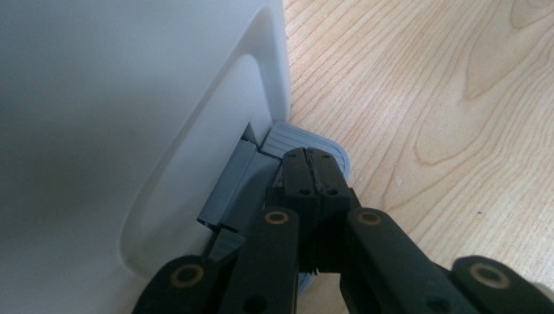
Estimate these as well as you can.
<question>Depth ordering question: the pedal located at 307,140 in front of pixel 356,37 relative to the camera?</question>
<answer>Yep</answer>
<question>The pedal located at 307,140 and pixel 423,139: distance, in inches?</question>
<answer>2.3</answer>
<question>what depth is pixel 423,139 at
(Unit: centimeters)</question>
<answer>13.1</answer>
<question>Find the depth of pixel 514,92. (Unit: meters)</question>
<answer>0.136</answer>
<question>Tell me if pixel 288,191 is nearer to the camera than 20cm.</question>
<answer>Yep</answer>
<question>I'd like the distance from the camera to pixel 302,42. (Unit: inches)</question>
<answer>6.6</answer>
